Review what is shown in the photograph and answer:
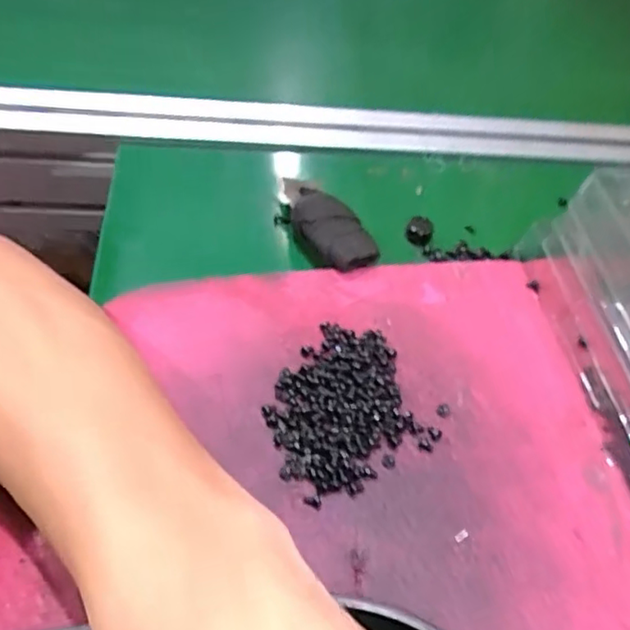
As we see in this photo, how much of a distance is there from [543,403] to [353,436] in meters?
0.091

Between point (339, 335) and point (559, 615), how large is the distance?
0.449 ft

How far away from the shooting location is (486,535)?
0.235 metres

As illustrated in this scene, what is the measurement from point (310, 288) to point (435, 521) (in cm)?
12.0

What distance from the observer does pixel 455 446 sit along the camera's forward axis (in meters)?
0.256

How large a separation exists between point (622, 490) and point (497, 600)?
0.075m

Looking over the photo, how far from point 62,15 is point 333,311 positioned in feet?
0.993

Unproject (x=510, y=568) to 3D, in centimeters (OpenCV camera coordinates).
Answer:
(7.2, 9.3, 22.9)

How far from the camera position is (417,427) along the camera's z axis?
0.846 feet

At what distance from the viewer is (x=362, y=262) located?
0.309 m

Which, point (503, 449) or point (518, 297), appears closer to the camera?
point (503, 449)

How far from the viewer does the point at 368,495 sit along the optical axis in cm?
24.0

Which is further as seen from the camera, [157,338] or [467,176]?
[467,176]

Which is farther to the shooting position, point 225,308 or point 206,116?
point 206,116

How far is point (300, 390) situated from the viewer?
260mm

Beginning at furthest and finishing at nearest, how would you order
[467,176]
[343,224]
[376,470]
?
[467,176] → [343,224] → [376,470]

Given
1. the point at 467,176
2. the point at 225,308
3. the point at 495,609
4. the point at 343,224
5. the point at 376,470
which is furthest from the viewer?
the point at 467,176

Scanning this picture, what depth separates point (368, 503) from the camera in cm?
23.8

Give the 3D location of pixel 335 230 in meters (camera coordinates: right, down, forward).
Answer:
(0.010, -0.041, 0.307)

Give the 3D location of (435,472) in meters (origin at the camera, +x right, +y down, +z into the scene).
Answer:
(0.048, 0.063, 0.249)

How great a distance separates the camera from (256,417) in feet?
0.833

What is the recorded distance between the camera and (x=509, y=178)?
0.370 m

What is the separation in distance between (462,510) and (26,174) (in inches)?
12.73
